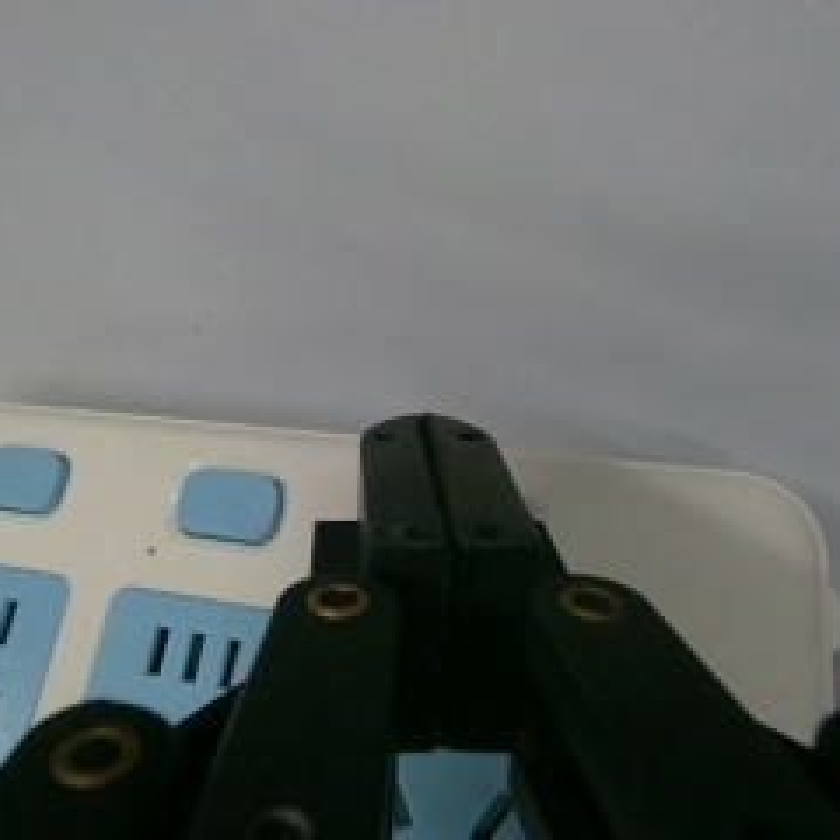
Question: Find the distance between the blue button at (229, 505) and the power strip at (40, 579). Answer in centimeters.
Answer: That's roughly 3.6 cm.

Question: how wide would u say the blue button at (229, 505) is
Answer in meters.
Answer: Maybe 0.012 m.

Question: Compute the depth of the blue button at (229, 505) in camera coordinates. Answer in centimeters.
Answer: I'd say 12.9 cm.

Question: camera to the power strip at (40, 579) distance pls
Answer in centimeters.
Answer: Close to 13.2 cm.

